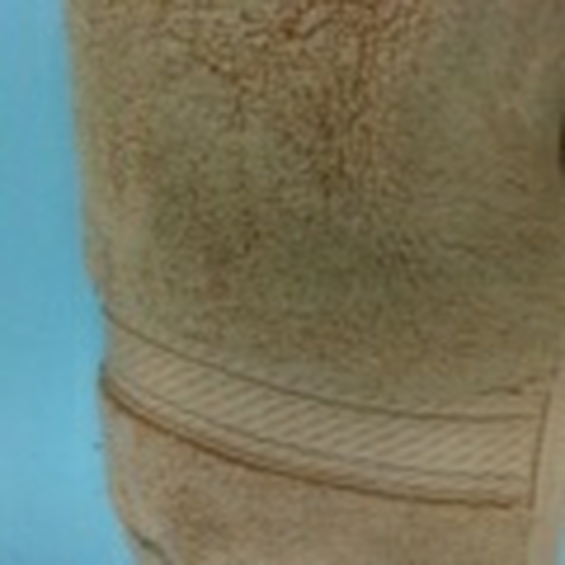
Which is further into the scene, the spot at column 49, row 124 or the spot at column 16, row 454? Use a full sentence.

Of the spot at column 49, row 124 and the spot at column 16, row 454, the more distant from the viewpoint is the spot at column 16, row 454.

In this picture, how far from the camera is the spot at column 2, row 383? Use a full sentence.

The z-distance from the camera to the spot at column 2, row 383 is 264 mm.

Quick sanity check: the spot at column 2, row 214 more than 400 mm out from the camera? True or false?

False

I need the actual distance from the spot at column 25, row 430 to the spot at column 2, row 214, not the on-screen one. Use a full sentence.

The 3D distance between the spot at column 25, row 430 and the spot at column 2, row 214 comes to 85 mm.

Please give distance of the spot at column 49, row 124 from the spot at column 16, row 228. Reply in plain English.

Straight-line distance, the spot at column 49, row 124 to the spot at column 16, row 228: 38 mm.

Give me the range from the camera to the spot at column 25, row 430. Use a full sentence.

Along the camera's viewing axis, the spot at column 25, row 430 is 272 mm out.

